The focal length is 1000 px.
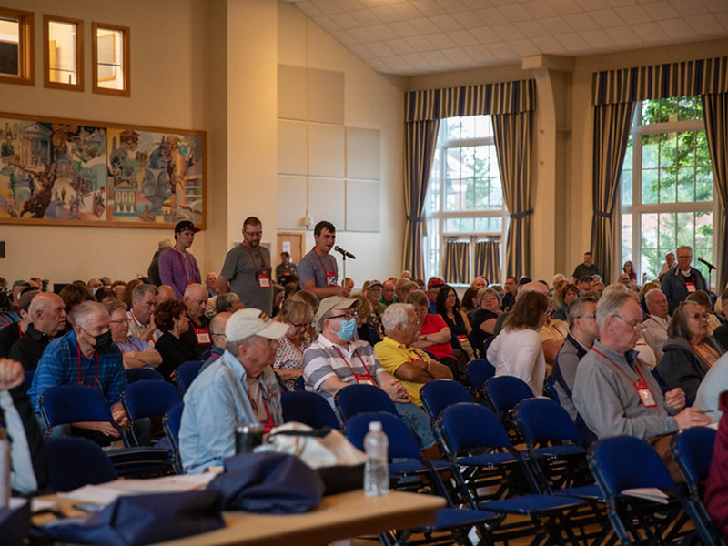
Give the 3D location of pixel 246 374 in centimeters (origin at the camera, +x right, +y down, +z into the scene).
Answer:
(-47, 41, 400)

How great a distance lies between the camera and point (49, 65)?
1555cm

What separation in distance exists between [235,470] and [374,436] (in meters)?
0.55

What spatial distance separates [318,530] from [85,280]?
14.1 meters

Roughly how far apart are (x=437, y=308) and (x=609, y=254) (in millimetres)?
8969

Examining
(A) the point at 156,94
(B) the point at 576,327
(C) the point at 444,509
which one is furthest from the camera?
(A) the point at 156,94

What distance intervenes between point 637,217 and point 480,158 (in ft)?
11.1

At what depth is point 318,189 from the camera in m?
19.0

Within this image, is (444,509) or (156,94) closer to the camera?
(444,509)

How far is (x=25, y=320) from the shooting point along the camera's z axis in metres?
7.16

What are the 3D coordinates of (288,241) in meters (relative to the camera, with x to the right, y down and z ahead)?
(-1.40, -0.58, 18.46)

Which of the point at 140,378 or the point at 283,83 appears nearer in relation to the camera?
the point at 140,378

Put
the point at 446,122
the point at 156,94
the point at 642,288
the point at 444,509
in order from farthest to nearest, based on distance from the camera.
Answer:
the point at 446,122
the point at 156,94
the point at 642,288
the point at 444,509

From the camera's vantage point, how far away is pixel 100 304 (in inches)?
220

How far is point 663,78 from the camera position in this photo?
17.2 metres

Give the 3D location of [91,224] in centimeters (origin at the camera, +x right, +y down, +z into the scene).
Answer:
(-436, -78, 1599)

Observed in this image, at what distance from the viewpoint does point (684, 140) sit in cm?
1754

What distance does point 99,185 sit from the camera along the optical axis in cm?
1607

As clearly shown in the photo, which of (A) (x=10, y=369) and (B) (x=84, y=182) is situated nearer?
(A) (x=10, y=369)

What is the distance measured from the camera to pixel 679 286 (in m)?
13.5

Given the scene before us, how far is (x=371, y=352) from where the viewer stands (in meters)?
6.02

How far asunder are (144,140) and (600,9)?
7.65 m

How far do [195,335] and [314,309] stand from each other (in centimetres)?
95
